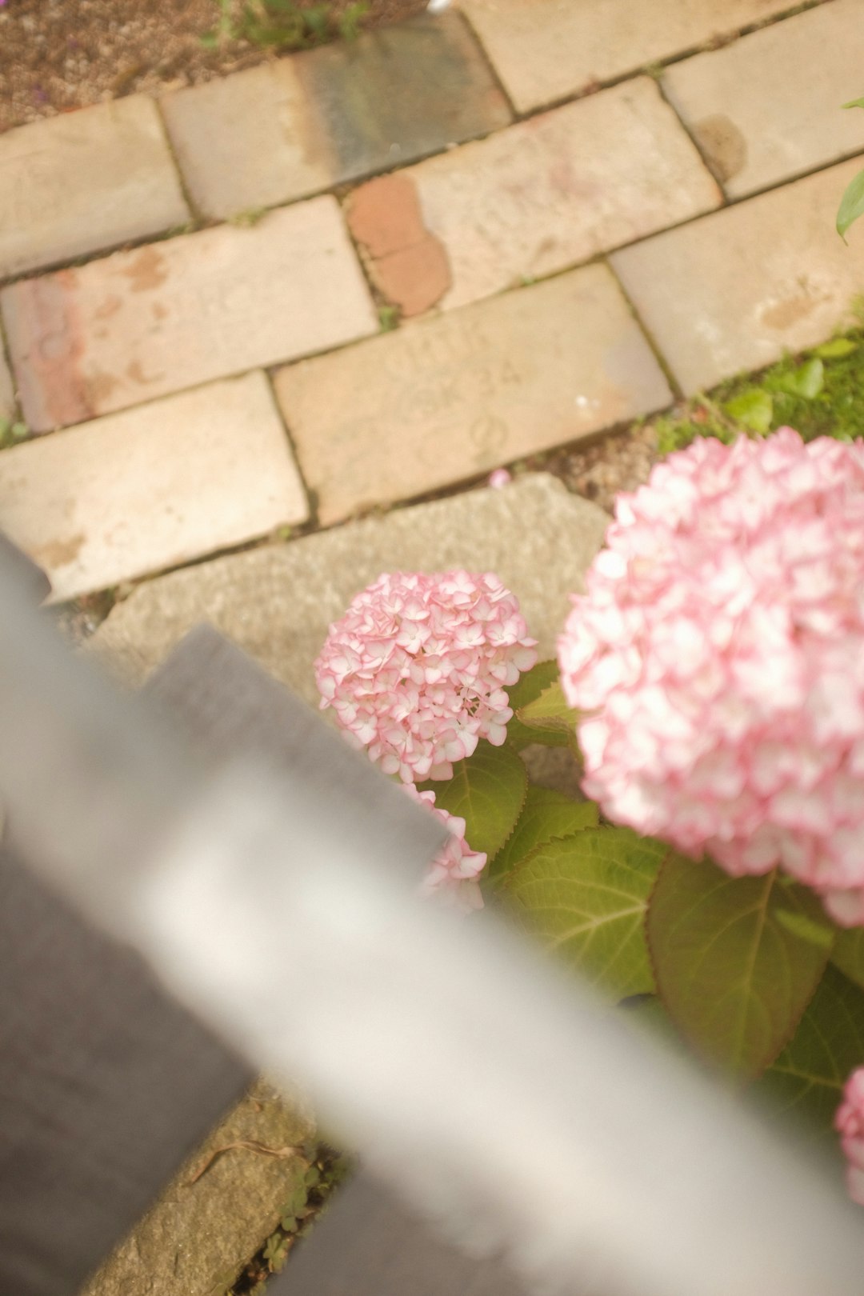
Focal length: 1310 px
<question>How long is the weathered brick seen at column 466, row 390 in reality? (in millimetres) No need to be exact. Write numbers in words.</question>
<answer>two hundred thirty-two millimetres</answer>
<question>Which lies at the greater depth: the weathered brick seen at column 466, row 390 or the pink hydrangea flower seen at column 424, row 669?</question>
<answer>the weathered brick</answer>
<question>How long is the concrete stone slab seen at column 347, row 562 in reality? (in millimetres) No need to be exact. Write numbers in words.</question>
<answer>three hundred twenty-six millimetres</answer>
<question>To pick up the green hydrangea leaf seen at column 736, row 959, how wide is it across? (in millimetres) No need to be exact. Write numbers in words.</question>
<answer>seventy-five millimetres</answer>
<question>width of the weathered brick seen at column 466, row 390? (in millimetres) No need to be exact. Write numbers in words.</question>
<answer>one hundred millimetres</answer>
